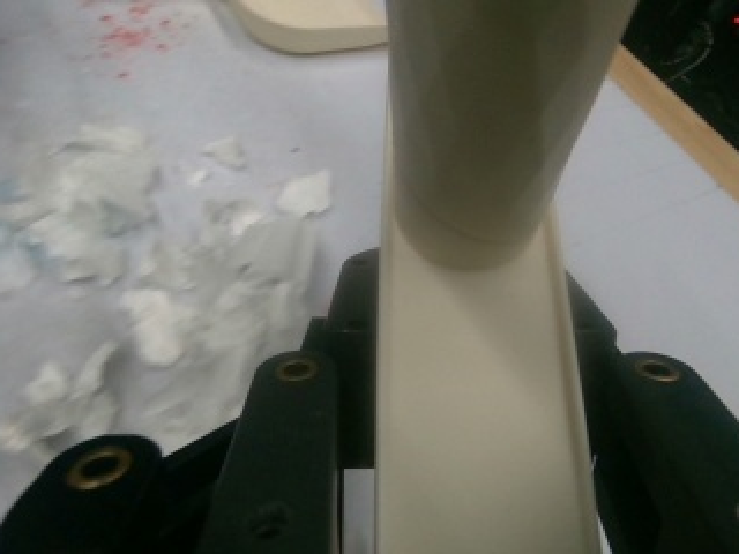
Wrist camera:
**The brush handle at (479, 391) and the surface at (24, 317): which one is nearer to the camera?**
The brush handle at (479, 391).

